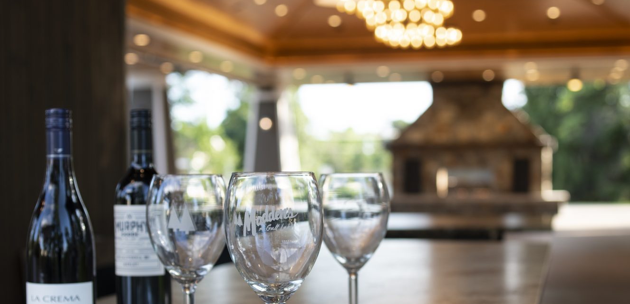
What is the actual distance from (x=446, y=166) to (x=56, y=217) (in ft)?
45.1

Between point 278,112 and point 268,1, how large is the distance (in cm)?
437

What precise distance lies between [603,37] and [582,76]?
6.37 ft

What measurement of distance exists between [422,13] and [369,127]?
1812 cm

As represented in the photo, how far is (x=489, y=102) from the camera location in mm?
14523

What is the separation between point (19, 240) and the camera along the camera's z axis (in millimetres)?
2890

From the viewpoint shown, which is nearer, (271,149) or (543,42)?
(543,42)

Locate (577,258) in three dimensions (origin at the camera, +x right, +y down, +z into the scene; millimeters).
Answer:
(2074, 844, 6387)

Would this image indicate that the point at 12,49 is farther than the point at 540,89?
No

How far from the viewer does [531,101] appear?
981 inches

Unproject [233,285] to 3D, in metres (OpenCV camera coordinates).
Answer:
(-0.17, 0.27, 1.64)

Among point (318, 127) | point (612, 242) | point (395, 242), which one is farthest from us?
point (318, 127)

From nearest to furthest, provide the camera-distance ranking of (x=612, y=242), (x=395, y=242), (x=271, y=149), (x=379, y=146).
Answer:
(x=395, y=242) < (x=612, y=242) < (x=271, y=149) < (x=379, y=146)

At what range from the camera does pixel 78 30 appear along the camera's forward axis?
325 cm

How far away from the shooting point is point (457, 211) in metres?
12.1

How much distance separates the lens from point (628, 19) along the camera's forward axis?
12.2 meters

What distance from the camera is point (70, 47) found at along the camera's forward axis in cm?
319

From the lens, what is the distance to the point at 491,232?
126 inches

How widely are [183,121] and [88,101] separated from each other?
76.6 feet

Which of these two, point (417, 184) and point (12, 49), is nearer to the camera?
point (12, 49)

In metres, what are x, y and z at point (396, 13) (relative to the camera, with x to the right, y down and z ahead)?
(0.73, -1.25, 7.28)

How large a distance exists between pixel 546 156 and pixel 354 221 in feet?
46.3

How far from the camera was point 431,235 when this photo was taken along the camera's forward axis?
3238 mm
